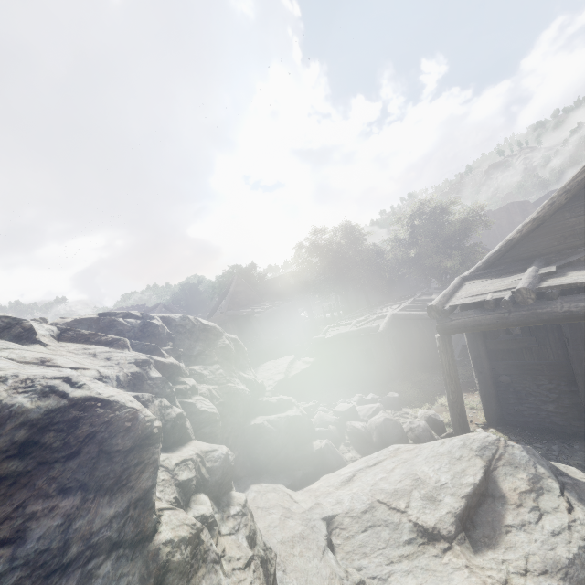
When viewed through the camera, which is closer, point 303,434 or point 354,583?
point 354,583

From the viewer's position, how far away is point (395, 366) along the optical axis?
15.4 meters

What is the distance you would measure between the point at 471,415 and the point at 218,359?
9.02 metres

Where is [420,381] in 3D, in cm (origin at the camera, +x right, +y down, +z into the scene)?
(639, 444, 1456)

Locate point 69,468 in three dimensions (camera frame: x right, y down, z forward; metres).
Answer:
(-0.94, 0.75, 1.24)

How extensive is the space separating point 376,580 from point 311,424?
5.67 m

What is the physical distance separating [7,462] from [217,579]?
120 cm

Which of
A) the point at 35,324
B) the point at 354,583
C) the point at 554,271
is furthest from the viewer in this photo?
the point at 554,271

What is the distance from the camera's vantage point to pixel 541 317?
657cm

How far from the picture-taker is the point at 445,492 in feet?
17.2

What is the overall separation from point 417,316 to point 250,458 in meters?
12.6

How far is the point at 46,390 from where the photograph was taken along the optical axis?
4.07ft

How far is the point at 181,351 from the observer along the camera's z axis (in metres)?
6.89

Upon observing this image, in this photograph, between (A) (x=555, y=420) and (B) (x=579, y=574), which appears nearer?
(B) (x=579, y=574)

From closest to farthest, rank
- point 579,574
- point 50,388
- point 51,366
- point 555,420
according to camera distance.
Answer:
point 50,388
point 51,366
point 579,574
point 555,420

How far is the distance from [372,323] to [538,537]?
13.3 metres

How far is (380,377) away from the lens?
15820 millimetres

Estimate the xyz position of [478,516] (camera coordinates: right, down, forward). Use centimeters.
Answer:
(314, 378, 493)

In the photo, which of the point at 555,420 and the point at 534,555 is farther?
the point at 555,420

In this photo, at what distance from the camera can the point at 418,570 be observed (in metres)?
4.26

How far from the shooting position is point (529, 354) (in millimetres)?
8672

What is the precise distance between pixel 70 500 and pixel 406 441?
30.5 ft

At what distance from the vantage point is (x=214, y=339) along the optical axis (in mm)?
8539
